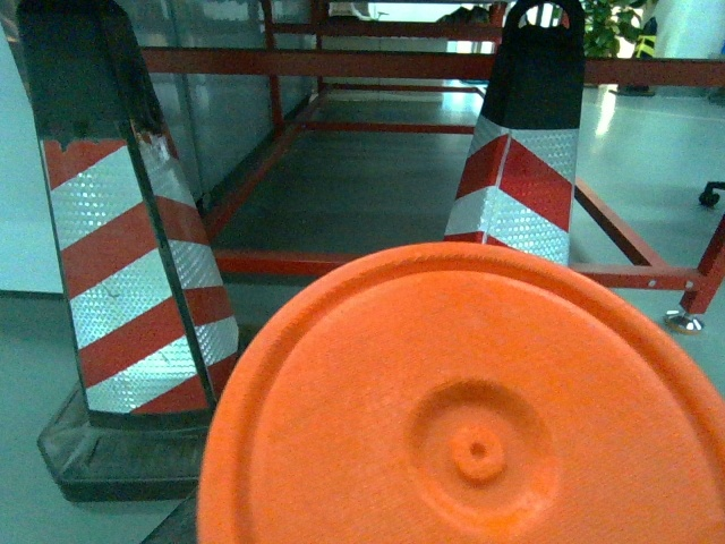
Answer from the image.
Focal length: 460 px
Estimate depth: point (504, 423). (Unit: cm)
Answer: 7.4 centimeters, roughly.
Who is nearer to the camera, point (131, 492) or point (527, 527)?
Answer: Point (527, 527), I think.
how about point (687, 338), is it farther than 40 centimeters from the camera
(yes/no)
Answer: yes
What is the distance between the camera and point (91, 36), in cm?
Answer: About 49.5 centimeters.
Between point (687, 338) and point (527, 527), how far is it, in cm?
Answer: Roughly 123.4 centimeters in a straight line.
